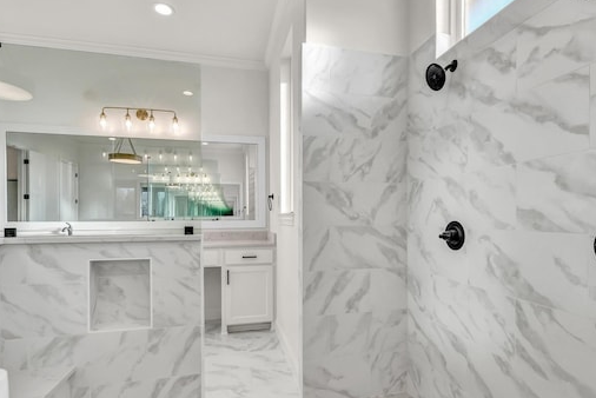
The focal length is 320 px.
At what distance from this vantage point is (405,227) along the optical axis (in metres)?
2.01

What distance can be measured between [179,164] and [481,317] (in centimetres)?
193

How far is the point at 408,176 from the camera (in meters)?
2.01

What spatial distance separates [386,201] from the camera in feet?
6.52

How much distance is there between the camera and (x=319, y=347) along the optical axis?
1.86 m

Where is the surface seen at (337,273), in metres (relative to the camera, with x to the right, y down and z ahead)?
(0.24, 0.45, 1.90)

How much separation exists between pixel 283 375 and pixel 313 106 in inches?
71.8

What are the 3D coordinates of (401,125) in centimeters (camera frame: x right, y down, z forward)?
(65, -45, 202)

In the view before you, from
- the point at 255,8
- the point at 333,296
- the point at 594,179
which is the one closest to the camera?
the point at 594,179

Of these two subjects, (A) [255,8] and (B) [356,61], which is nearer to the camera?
(B) [356,61]

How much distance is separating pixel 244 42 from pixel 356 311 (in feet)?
8.63

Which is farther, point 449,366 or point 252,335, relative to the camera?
point 252,335

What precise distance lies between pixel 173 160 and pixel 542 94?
194cm

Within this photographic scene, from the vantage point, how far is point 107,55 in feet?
6.70

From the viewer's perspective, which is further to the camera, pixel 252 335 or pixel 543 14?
pixel 252 335

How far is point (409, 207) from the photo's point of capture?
6.53ft

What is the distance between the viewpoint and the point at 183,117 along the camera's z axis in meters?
2.11

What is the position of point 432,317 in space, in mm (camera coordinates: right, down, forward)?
(758, 665, 1745)

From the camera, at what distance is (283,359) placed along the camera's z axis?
248cm

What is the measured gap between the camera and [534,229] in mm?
1173

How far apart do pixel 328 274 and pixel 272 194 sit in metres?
1.54

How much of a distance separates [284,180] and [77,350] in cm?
186

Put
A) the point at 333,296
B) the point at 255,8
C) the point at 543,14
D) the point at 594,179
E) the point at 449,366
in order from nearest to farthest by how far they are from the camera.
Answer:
the point at 594,179
the point at 543,14
the point at 449,366
the point at 333,296
the point at 255,8
